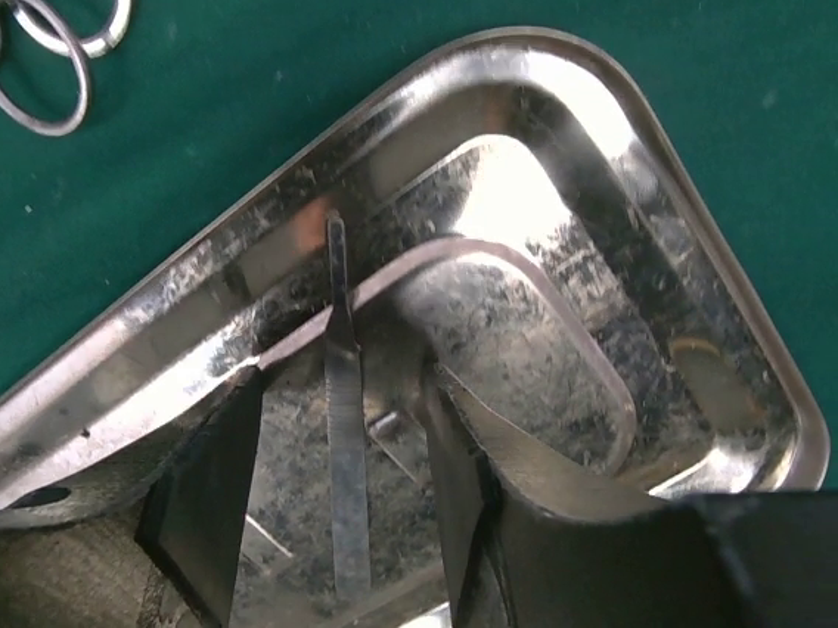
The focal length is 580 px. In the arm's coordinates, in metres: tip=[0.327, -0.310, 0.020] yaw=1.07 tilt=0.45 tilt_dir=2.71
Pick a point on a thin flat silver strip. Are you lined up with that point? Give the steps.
Thin flat silver strip: at (343, 409)
Going straight down, the gripper lands at: (344, 371)
Gap right in the image ≈ 0.000 m
Gap up in the image ≈ -0.012 m
Image right, in the arm's axes = (cos(yaw), sin(yaw)) = (cos(1.07), sin(1.07)) = (0.480, 0.877)
Image up, in the arm's axes = (-sin(yaw), cos(yaw)) = (-0.877, 0.480)
Move = gap right · image right + gap up · image up = 0.000 · (0.480, 0.877) + (-0.012) · (-0.877, 0.480) = (0.011, -0.006) m
New position = tip + move = (0.327, -0.310) + (0.011, -0.006) = (0.338, -0.316) m
Distance to move = √(0.011² + (-0.006)²) = 0.013 m
Lined up (within 0.02 m)? 0.013 < 0.02, so yes
